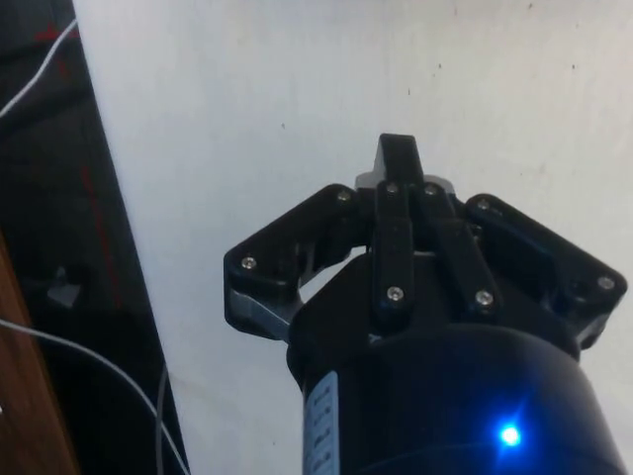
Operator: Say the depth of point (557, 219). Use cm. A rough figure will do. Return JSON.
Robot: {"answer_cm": 54}
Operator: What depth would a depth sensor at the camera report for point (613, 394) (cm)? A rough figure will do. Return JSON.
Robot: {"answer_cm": 61}
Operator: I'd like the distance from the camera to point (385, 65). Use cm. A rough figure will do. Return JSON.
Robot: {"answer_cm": 50}
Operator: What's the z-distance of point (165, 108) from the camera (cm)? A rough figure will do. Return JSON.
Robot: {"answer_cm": 57}
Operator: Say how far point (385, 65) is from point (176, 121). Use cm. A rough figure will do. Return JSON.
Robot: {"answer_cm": 20}
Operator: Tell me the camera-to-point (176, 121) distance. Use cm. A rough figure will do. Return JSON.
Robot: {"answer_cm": 57}
